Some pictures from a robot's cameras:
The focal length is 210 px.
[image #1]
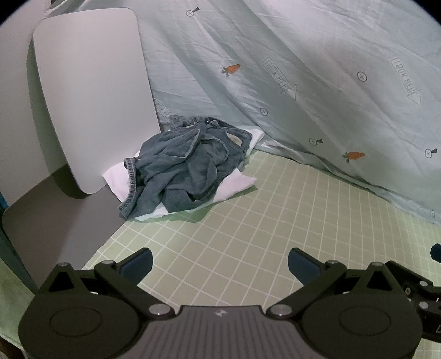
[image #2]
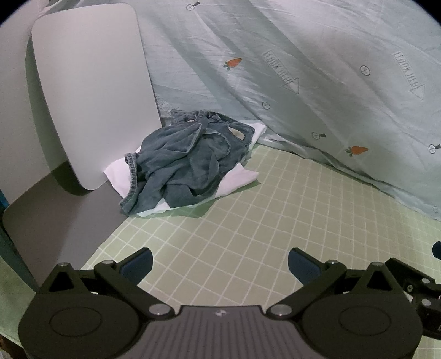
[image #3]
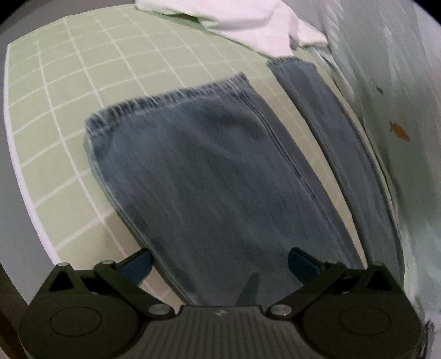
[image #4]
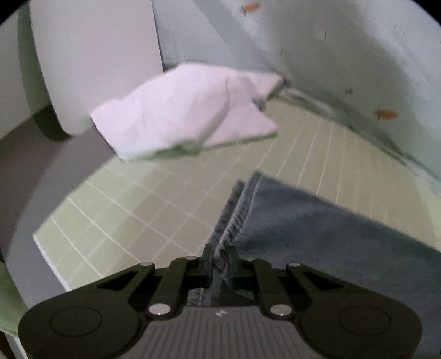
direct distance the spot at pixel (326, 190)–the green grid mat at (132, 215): 12.4 inches.
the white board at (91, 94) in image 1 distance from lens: 17.6 inches.
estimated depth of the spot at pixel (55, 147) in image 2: 17.4 inches.
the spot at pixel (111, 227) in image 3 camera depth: 5.4 inches.
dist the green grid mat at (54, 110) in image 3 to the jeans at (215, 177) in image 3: 6.7 inches.
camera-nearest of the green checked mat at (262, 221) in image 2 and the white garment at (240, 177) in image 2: The green checked mat.
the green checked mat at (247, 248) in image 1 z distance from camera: 16.2 inches.
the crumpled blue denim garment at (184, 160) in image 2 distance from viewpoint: 18.1 inches.
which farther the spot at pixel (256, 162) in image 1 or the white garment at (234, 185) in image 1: The spot at pixel (256, 162) in image 1.
